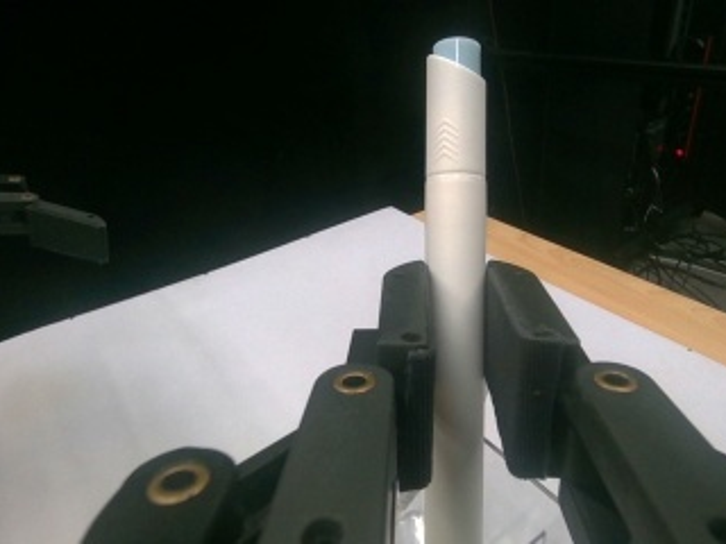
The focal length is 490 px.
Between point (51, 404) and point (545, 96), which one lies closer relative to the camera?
point (51, 404)

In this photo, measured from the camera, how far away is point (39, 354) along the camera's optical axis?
44.8cm

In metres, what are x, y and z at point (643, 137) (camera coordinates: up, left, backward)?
(0.480, -0.994, -1.665)

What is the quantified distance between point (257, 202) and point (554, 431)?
73.3cm

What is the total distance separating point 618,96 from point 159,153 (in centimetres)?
136.0

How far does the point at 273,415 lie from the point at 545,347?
31.0cm

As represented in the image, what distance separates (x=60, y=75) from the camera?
58.1 centimetres

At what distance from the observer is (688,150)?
1789 mm

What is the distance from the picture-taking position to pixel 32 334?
18.75 inches

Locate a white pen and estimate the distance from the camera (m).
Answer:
[454,295], 0.098 m

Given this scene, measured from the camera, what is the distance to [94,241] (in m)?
0.277

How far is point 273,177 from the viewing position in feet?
2.562

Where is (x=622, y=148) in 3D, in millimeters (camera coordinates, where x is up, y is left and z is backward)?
(391, -821, -1490)

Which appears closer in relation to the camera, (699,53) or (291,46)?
(291,46)

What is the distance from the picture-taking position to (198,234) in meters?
0.719

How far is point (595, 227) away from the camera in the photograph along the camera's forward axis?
1.631 metres

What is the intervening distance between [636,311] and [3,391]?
540 millimetres

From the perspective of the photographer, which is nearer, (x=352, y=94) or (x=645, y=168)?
(x=352, y=94)
